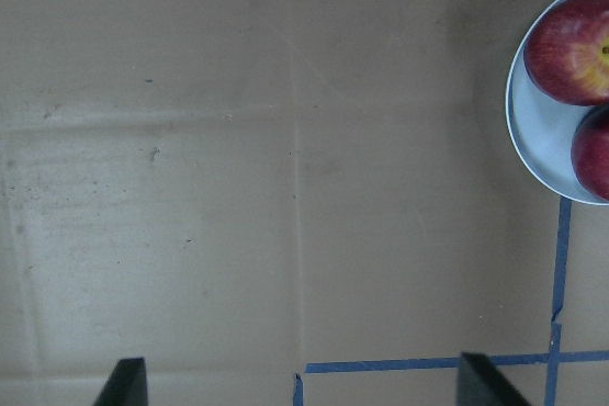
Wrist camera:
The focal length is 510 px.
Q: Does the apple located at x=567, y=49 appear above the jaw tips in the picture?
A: yes
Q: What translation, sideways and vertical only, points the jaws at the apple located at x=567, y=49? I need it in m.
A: 0.197 metres to the right, then 0.133 metres up
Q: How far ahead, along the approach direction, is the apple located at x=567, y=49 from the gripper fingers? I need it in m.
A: 0.197 metres
